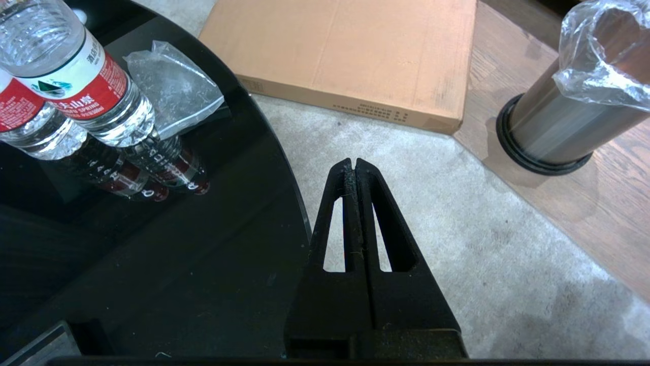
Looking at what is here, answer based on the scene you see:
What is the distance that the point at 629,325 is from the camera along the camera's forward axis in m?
0.678

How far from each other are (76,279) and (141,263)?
0.191ft

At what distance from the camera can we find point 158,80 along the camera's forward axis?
1.157 feet

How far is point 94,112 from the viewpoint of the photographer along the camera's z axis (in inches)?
11.08

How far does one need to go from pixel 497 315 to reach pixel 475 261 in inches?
4.60

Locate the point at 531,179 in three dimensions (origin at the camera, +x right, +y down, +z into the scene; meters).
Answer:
(0.509, -0.032, 0.804)

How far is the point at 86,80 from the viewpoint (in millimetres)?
255

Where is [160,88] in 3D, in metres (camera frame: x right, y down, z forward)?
(-0.172, -0.110, 0.351)

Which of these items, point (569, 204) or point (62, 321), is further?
point (569, 204)

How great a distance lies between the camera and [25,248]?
0.310m

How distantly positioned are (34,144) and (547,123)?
2.805ft

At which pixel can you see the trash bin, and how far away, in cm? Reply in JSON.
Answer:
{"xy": [558, 131], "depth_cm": 69.7}

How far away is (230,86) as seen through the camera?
0.371 meters

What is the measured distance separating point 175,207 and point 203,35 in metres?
0.721

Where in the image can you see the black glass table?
(153, 264)

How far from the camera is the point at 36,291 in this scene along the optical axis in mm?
293

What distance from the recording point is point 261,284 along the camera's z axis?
11.42 inches

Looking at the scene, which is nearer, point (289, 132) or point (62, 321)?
point (62, 321)

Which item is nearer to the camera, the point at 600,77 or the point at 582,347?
the point at 600,77
